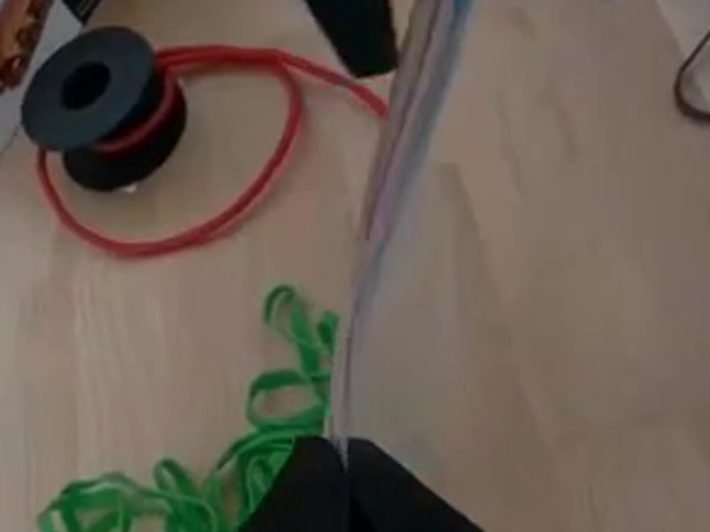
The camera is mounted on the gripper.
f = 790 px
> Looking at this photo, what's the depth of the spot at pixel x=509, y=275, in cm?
28.2
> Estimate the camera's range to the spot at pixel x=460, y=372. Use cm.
27.0
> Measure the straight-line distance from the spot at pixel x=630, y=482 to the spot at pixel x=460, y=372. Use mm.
63
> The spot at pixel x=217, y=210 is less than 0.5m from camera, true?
Yes.
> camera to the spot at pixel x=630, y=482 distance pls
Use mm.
239
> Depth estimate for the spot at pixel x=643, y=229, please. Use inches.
10.9
